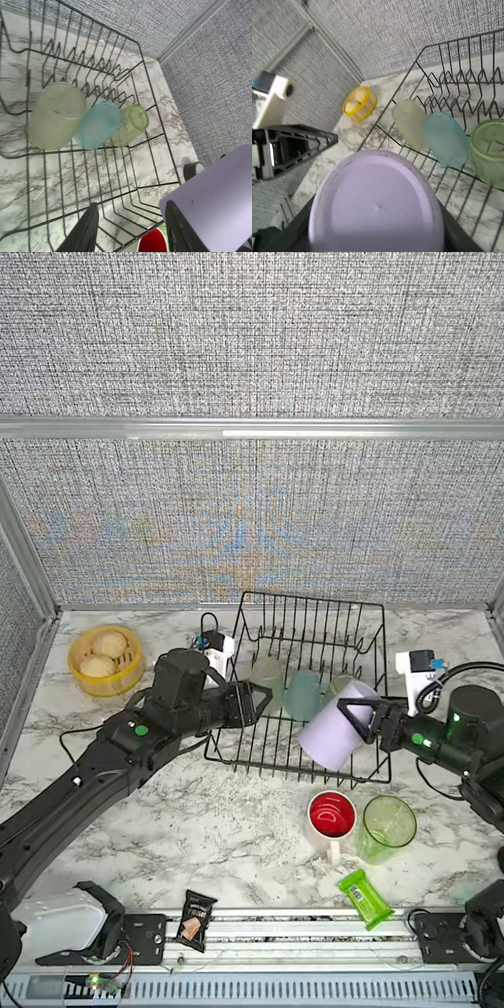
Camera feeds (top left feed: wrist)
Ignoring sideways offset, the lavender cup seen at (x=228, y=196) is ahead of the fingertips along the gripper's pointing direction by 3.4 centimeters.
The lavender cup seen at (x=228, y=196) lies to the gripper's right.
